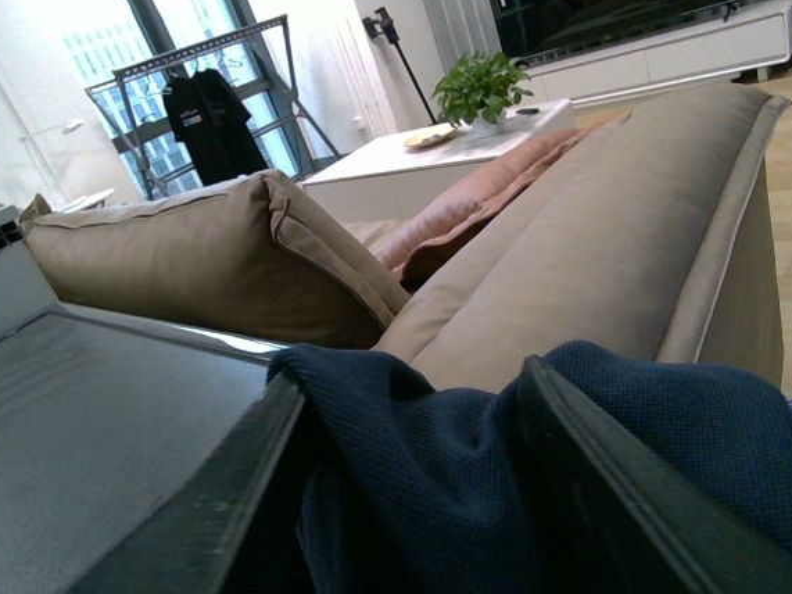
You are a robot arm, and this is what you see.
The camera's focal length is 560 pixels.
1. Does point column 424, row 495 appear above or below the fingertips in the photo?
below
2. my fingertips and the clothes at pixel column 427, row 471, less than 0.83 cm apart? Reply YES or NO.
NO
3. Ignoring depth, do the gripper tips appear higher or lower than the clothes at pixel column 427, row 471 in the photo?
higher
